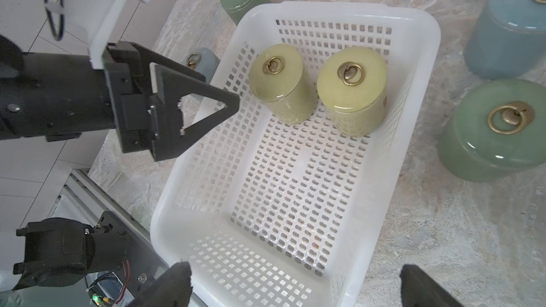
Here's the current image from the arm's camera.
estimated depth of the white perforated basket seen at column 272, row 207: 35.5 centimeters
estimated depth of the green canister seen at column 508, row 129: 18.8 centimeters
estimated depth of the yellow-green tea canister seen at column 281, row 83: 28.8 centimeters
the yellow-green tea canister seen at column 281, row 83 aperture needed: 7.5 centimeters
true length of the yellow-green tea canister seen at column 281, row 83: 11.6 centimeters
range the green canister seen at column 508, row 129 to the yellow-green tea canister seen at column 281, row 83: 23.5 centimeters
